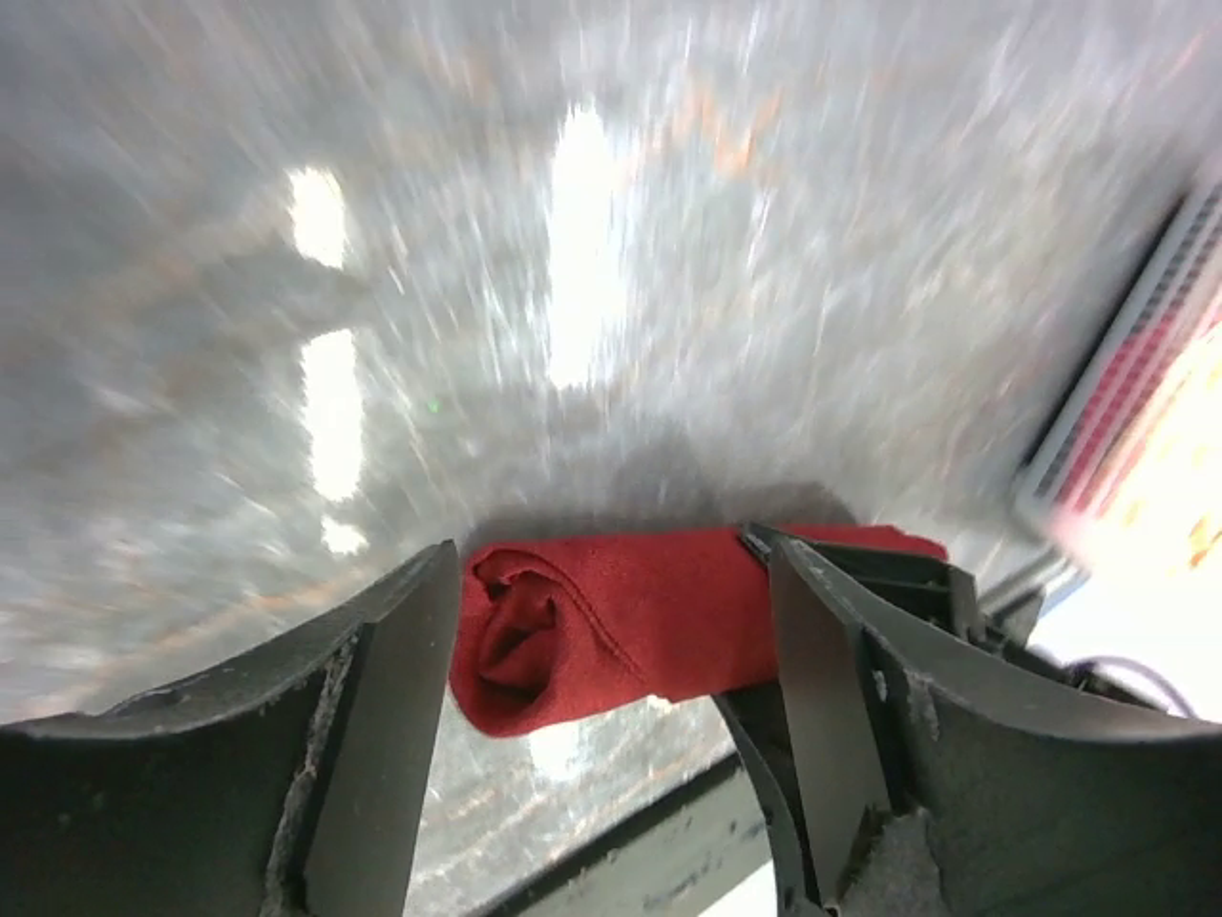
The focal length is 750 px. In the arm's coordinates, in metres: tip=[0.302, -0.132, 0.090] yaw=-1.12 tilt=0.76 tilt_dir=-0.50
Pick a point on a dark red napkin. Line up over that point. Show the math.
Dark red napkin: pixel (575, 625)
Where the gripper would land: (431, 423)
Offset right in the picture ≈ 0.027 m
Offset up in the picture ≈ -0.068 m
Picture right, in the arm's axes = (cos(yaw), sin(yaw)) = (cos(-1.12), sin(-1.12)) = (0.436, -0.900)
Picture up, in the arm's axes = (-sin(yaw), cos(yaw)) = (0.900, 0.436)
Move = offset right × picture right + offset up × picture up = 0.027 × (0.436, -0.900) + (-0.068) × (0.900, 0.436) = (-0.049, -0.054) m
New position = tip + move = (0.302, -0.132) + (-0.049, -0.054) = (0.253, -0.186) m
Distance to move = √((-0.049)² + (-0.054)²) = 0.073 m
Lined up before the move (within 0.02 m)? 0.073 ≥ 0.02, so no
